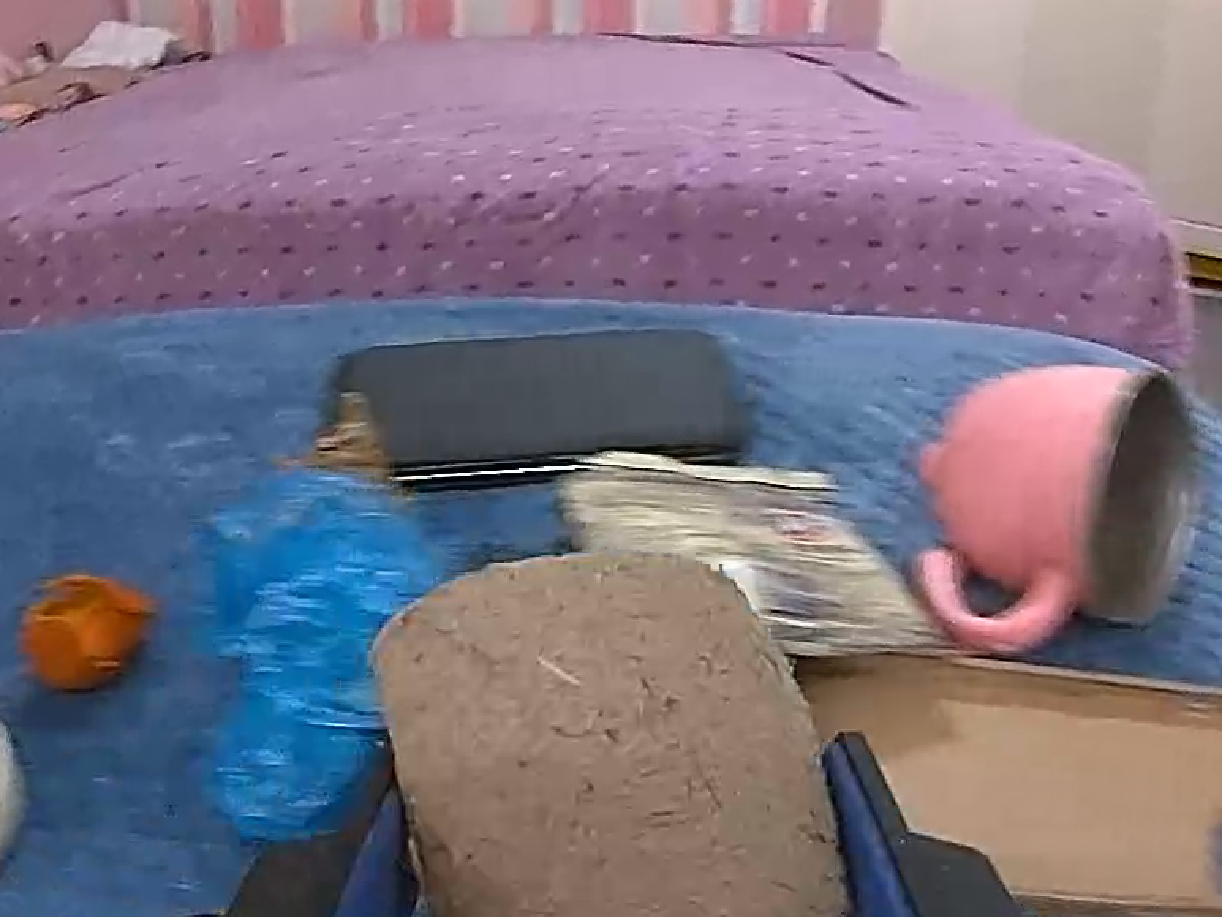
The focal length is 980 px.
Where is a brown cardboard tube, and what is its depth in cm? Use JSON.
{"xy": [614, 802], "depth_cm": 10.1}
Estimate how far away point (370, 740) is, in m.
0.217
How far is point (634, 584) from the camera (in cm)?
12.0
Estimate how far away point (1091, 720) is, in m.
0.236
